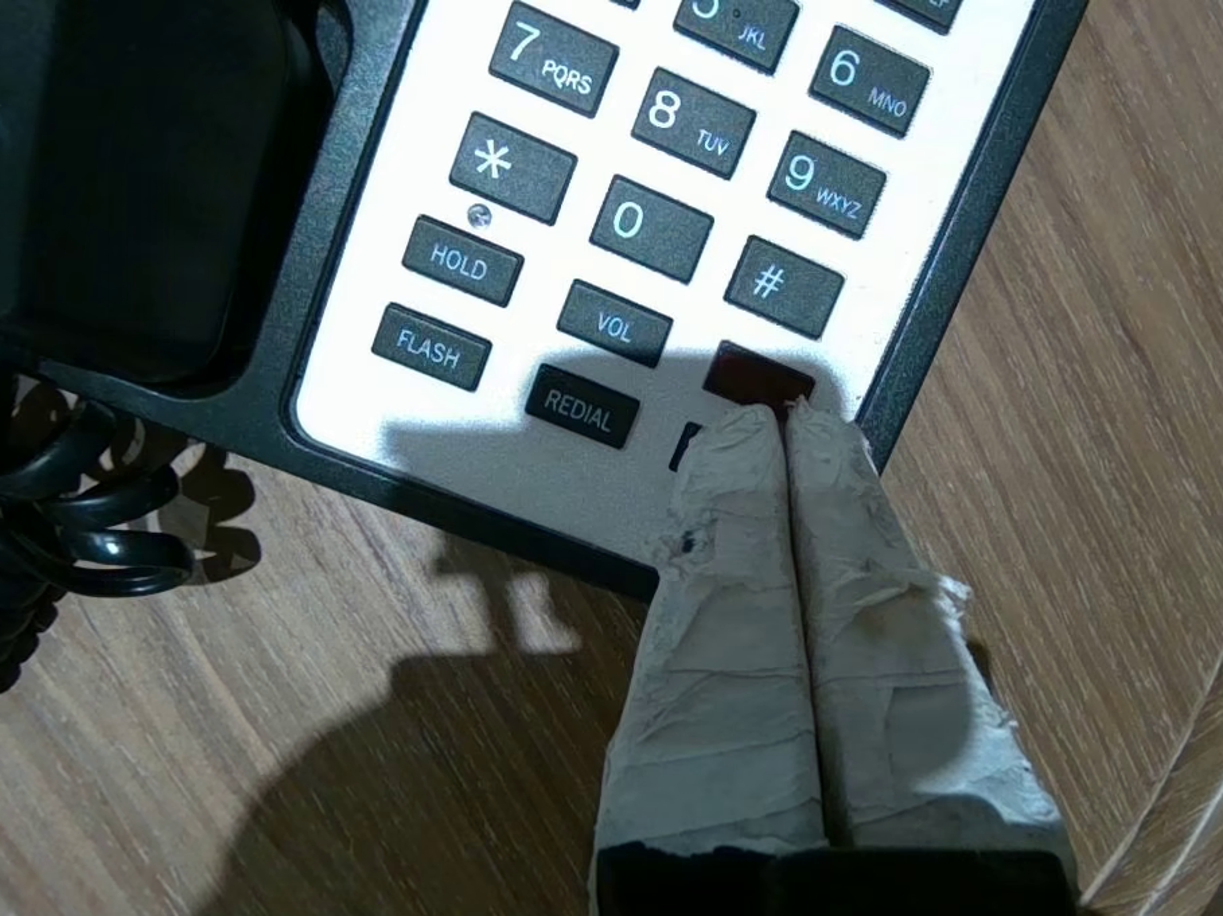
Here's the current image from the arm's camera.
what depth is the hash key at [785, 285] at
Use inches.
4.8in
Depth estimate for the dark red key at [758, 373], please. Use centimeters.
12.3cm
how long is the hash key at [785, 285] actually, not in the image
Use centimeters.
1.5cm
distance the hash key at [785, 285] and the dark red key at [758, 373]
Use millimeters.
13mm
